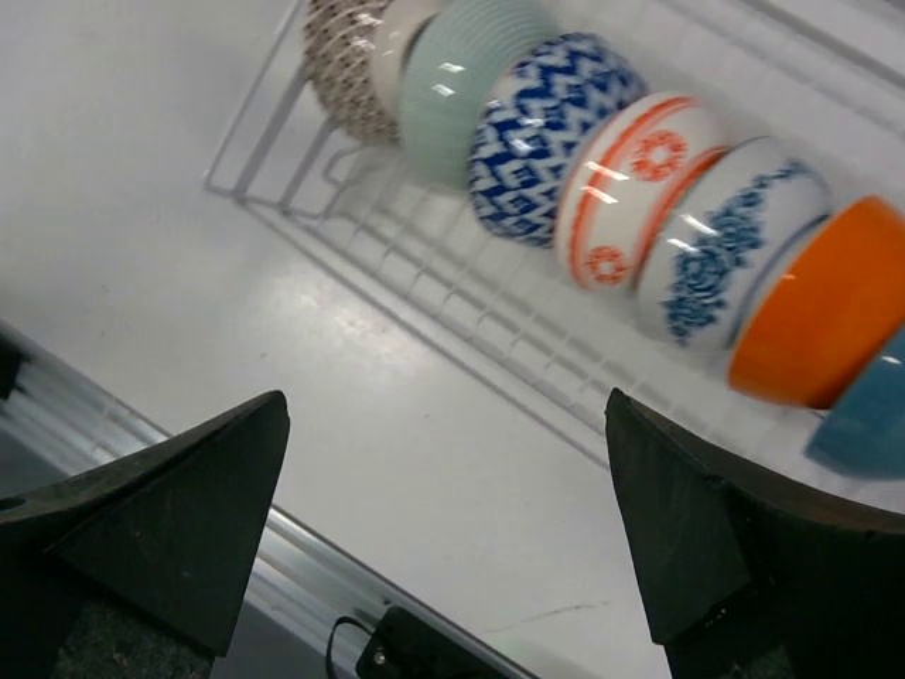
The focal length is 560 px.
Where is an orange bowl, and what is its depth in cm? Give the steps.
Position in the image: (835, 307)
Edge pixels: (784, 273), (876, 351)
Span in the image = √((876 - 784)² + (351 - 273)²) = 121 px
Actual span ≈ 5.2 cm
Depth = focal length × actual span / span in the image = 560 × 5.2 / 121 = 24.1 cm
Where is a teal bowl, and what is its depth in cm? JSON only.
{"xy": [475, 38], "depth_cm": 26.7}
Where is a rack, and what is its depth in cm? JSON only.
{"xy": [491, 303], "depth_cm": 41.0}
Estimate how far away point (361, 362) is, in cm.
43.7
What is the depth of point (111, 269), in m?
0.48
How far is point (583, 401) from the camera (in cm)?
40.2
